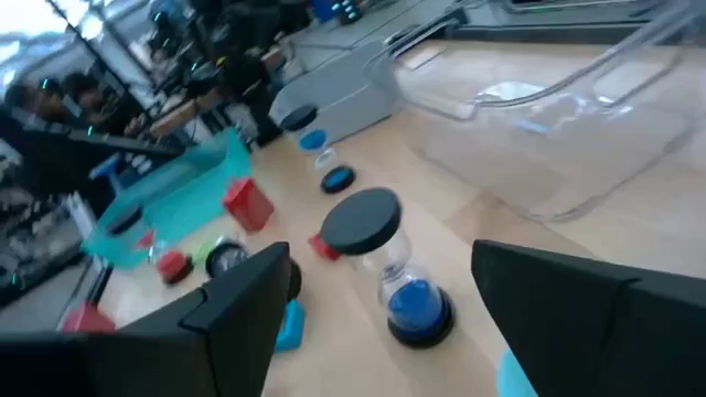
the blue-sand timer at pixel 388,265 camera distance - 20.7 centimeters.
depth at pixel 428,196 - 34.3 centimeters.
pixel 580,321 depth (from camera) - 6.4 centimeters.
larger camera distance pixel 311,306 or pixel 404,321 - Pixel 311,306.
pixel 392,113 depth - 53.3 centimeters.
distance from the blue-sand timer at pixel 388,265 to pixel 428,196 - 15.1 centimeters.
